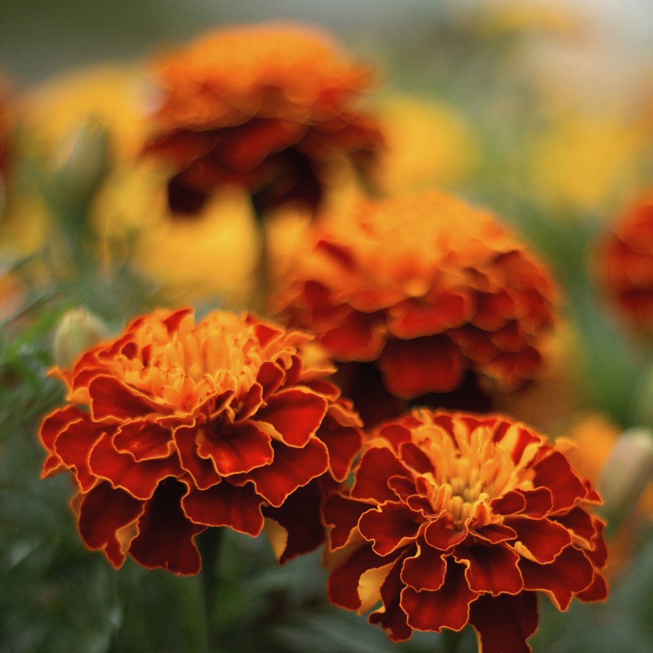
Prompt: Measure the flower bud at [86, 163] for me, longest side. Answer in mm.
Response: Roughly 19 millimeters.

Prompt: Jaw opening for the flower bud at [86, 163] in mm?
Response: Approximately 10 millimeters.

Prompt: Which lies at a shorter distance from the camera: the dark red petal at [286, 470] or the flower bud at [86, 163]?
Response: I'd say the dark red petal.

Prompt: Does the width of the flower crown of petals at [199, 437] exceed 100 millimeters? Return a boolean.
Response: False

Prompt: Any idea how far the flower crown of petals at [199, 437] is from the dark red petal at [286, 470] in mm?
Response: It's about 14 millimeters.

